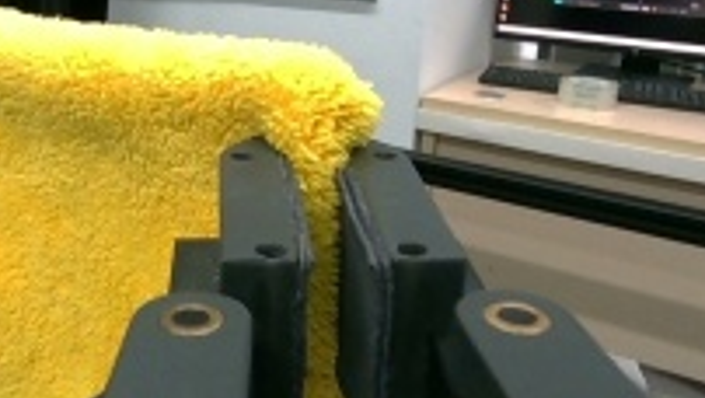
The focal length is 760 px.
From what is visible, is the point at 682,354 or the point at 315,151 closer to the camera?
the point at 315,151

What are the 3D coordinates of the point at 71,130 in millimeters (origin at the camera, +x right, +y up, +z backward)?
(-53, 13, -136)

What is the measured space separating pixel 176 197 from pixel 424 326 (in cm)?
5.8

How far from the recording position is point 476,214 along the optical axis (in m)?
1.535

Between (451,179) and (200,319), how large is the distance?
1.090 m

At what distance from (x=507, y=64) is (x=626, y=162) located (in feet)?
1.857

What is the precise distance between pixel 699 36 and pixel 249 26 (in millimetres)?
917

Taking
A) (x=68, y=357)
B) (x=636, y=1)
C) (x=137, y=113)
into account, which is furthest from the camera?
(x=636, y=1)

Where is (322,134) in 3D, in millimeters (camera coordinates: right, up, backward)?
(-4, 9, -105)

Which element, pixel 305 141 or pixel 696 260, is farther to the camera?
pixel 696 260

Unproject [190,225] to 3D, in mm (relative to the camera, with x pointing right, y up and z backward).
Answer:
(-27, -4, -124)

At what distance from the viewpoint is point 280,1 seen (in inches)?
60.28

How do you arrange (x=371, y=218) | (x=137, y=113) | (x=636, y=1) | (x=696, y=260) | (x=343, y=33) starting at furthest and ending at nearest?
(x=636, y=1)
(x=343, y=33)
(x=696, y=260)
(x=137, y=113)
(x=371, y=218)

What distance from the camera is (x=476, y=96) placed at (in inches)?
59.88

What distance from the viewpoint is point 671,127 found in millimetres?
1391

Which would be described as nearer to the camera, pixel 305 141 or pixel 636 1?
pixel 305 141

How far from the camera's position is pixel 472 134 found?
143.9 centimetres

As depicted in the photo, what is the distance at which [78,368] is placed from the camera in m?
0.145

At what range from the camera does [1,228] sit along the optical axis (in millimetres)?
152

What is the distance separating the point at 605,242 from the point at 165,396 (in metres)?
1.453

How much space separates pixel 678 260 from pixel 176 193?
139.4 centimetres

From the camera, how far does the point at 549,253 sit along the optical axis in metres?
1.489

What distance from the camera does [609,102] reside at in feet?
4.809
